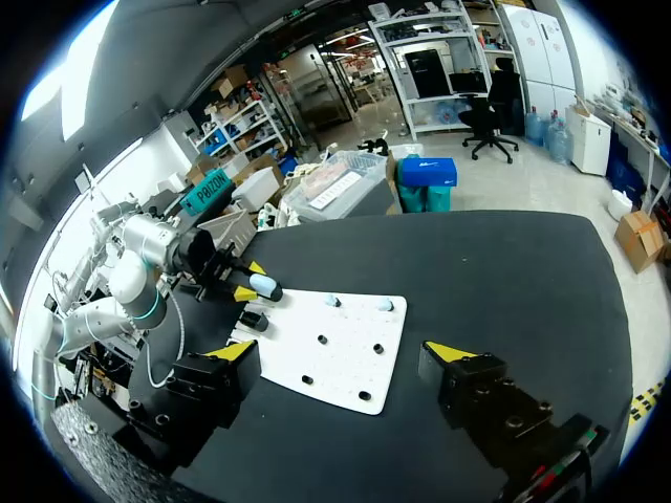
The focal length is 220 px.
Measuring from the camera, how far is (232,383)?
70mm

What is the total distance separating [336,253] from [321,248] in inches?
1.66

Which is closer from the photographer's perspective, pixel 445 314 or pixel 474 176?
pixel 445 314

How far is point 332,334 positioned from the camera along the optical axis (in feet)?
0.963

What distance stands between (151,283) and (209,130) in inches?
184.65

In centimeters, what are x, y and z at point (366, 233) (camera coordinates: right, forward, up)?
(5.1, 42.2, 5.8)

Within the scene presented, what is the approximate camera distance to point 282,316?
1.153 feet

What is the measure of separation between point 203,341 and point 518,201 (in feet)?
6.380

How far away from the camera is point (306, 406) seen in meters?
0.241

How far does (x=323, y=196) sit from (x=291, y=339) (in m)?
0.639

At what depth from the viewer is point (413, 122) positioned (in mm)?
2465

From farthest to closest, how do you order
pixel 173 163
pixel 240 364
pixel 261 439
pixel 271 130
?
pixel 173 163 → pixel 271 130 → pixel 261 439 → pixel 240 364

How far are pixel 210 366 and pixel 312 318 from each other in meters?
0.266

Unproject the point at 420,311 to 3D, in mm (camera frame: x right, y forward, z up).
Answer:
(106, 273, -64)

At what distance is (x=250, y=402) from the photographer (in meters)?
0.268

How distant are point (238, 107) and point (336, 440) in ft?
13.405

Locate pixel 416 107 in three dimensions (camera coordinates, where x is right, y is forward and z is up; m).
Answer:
(1.021, 2.286, 2.080)

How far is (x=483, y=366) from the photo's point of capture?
0.203 ft

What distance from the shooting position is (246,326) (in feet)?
1.200

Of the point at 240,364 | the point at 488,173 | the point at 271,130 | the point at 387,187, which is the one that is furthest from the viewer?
the point at 271,130

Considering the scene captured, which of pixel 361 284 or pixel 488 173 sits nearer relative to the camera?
pixel 361 284

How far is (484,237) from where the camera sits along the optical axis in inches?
11.95

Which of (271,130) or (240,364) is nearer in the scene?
(240,364)
